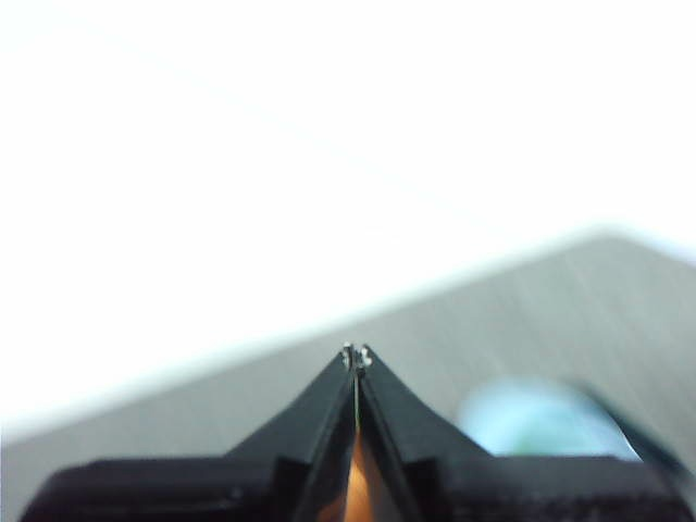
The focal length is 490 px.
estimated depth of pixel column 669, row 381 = 73.3 centimeters.
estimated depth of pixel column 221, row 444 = 68.7 centimeters.
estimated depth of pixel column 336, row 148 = 79.5 centimeters.
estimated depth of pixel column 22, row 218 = 64.2 centimeters.
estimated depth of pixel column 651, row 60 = 91.1 centimeters.
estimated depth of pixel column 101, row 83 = 64.5 centimeters.
